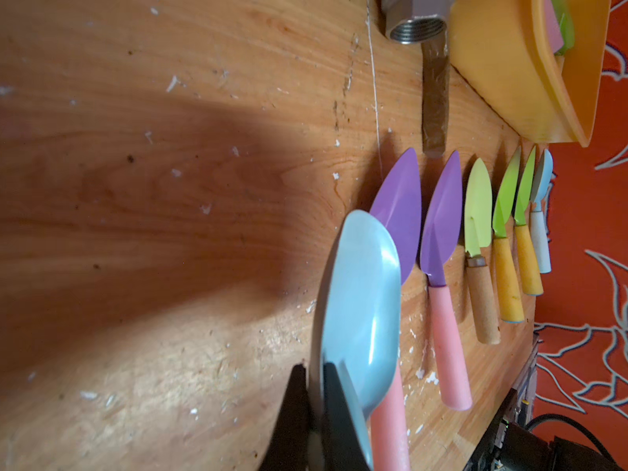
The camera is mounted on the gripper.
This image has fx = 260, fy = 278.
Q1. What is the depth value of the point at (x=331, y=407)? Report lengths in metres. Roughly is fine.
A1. Maybe 0.07 meters.

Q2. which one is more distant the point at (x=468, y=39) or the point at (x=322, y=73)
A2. The point at (x=468, y=39) lies farther out.

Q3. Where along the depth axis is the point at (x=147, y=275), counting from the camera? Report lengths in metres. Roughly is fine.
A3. About 0.10 meters from the camera.

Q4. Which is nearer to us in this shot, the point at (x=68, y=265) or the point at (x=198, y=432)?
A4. The point at (x=68, y=265).

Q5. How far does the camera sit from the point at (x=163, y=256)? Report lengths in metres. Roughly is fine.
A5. Its depth is about 0.11 meters.

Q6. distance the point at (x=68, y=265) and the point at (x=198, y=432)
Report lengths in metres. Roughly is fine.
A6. Looks like 0.09 meters.

